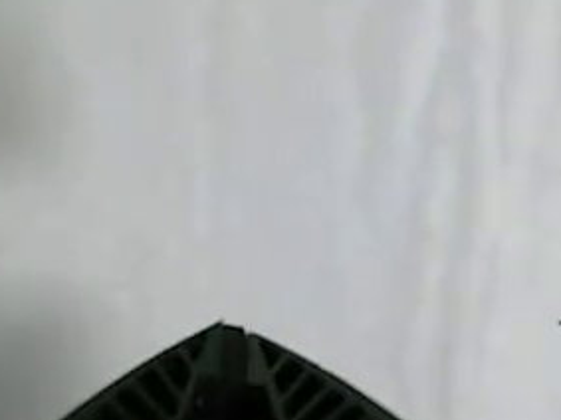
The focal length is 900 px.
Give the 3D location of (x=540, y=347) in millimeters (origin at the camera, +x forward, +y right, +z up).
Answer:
(174, 50, -26)

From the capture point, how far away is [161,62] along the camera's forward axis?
0.13 m

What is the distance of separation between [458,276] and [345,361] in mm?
27

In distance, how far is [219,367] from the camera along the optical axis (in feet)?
0.40

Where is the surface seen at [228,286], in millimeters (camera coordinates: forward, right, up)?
(157, -9, -13)

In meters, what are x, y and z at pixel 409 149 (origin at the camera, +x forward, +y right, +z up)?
(0.146, 0.021, 0.010)

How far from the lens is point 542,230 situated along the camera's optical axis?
6.23 inches

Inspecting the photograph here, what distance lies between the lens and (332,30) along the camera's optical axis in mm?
133

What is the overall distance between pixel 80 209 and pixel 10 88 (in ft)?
0.07

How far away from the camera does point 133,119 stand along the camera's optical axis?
13.7 cm

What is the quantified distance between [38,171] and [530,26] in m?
0.08

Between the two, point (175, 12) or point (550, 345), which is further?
point (550, 345)

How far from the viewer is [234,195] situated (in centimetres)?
14.7

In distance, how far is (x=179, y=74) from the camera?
0.13 metres

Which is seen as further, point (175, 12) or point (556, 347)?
point (556, 347)

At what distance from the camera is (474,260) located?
0.525 feet

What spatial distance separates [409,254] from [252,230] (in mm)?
28

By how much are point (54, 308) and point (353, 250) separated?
0.173 ft

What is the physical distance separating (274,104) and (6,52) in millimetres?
40

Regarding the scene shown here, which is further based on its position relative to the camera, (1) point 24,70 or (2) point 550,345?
(2) point 550,345

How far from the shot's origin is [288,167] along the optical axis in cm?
14.5
